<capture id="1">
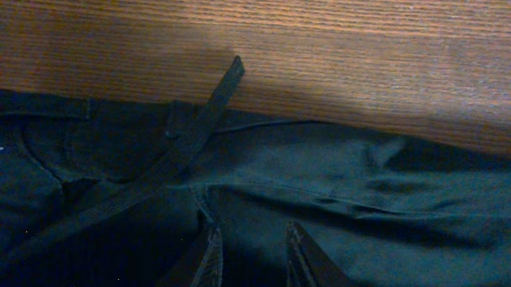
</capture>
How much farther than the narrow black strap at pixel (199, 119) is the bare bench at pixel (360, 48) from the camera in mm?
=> 29 mm
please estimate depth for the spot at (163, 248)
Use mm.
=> 161 mm
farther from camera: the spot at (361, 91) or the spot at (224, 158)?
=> the spot at (361, 91)
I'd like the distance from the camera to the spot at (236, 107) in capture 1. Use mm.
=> 162 mm
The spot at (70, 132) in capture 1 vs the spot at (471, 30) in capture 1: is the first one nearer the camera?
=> yes
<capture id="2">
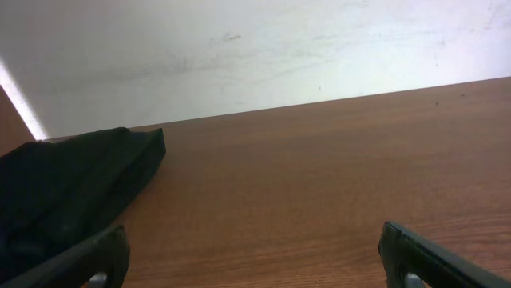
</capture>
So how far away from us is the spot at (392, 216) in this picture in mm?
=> 309 mm
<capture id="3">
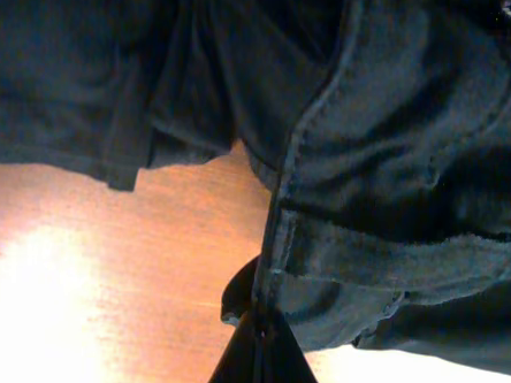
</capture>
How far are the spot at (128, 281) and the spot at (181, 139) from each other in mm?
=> 108 mm
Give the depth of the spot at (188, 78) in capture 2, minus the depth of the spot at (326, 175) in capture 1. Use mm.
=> 451 mm
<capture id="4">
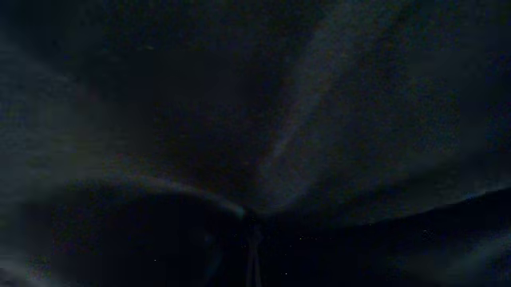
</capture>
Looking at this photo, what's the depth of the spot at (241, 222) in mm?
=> 112 mm
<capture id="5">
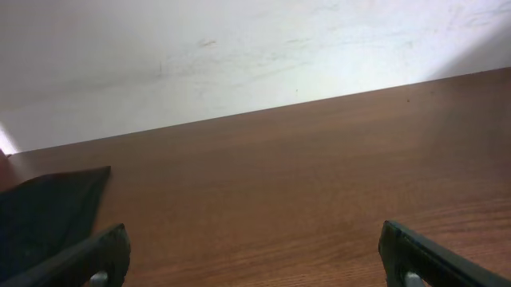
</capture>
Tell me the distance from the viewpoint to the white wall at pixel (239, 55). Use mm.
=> 561 mm
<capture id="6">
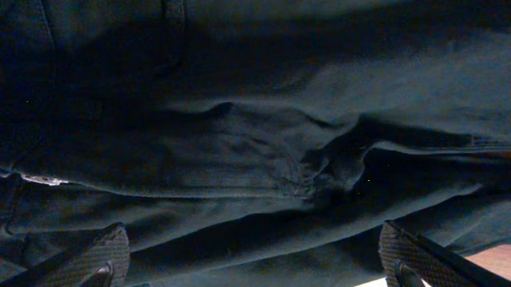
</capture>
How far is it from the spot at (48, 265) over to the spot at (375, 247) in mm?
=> 219 mm
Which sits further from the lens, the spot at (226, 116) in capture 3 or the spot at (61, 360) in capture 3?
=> the spot at (61, 360) in capture 3
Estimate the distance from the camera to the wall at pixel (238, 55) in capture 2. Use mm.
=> 566 mm
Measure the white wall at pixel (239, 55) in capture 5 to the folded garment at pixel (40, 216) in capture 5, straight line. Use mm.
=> 446 mm
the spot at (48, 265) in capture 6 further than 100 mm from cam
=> no
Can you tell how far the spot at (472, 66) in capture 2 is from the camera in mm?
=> 583 mm
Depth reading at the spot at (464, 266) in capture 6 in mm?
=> 62 mm
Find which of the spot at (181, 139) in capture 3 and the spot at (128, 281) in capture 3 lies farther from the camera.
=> the spot at (128, 281) in capture 3
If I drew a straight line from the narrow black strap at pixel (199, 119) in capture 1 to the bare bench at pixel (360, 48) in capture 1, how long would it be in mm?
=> 103 mm
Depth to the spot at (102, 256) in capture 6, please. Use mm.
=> 78 mm
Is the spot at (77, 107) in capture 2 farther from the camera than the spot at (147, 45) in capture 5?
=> yes
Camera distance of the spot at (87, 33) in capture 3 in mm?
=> 161 mm
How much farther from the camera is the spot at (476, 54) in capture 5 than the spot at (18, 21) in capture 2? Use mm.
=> 88 mm
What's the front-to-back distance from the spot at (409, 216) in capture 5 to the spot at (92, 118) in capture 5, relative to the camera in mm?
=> 297 mm
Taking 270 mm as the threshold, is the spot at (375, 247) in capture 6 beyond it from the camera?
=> no
